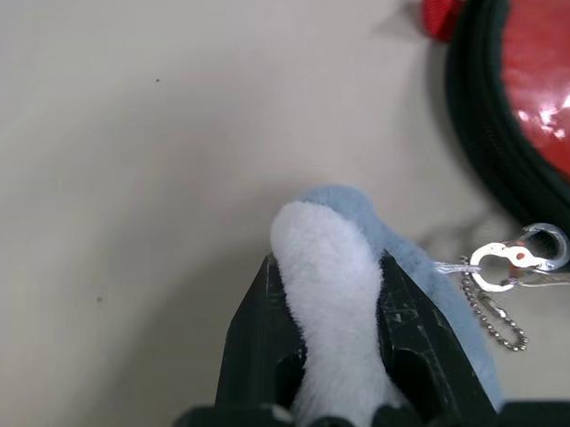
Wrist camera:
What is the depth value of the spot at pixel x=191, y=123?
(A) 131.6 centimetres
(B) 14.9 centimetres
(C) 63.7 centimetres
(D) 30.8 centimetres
(B) 14.9 centimetres
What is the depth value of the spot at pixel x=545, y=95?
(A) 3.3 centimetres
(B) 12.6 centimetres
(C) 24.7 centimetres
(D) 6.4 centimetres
(B) 12.6 centimetres
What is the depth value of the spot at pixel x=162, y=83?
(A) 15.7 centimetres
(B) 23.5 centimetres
(A) 15.7 centimetres
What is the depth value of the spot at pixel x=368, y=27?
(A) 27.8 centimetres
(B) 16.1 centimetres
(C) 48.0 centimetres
(B) 16.1 centimetres
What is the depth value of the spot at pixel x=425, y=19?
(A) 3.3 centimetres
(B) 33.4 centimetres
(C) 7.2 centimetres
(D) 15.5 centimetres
(D) 15.5 centimetres
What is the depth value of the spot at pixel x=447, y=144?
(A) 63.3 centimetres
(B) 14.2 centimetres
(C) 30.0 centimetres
(B) 14.2 centimetres
